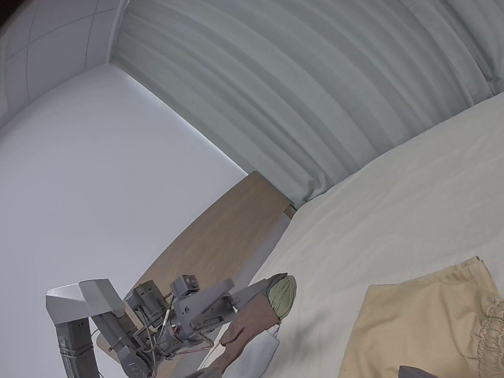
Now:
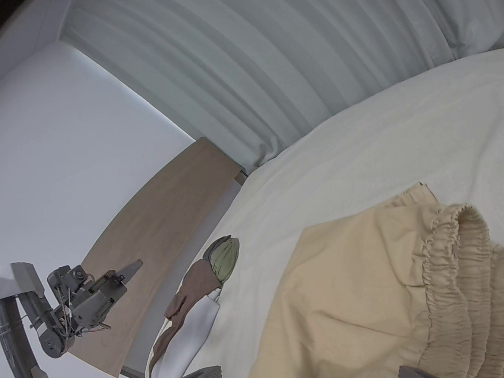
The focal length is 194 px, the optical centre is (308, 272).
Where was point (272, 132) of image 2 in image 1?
[320, 169]
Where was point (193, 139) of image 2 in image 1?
[246, 173]
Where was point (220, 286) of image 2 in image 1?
[278, 322]
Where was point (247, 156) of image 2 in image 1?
[296, 191]
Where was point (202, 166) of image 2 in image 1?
[254, 199]
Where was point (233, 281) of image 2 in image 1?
[292, 320]
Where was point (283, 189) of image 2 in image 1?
[339, 234]
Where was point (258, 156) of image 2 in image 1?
[306, 191]
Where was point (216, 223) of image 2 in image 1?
[266, 255]
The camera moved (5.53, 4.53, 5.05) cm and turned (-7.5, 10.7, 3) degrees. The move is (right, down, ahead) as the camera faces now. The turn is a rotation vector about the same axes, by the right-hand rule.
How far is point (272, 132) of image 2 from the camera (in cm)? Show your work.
In image 1: (320, 169)
Lens distortion: too large to triangulate
Estimated depth ~ 107.9 cm
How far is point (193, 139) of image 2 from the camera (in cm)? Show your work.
In image 1: (246, 173)
Lens distortion: too large to triangulate
Estimated depth ~ 110.8 cm
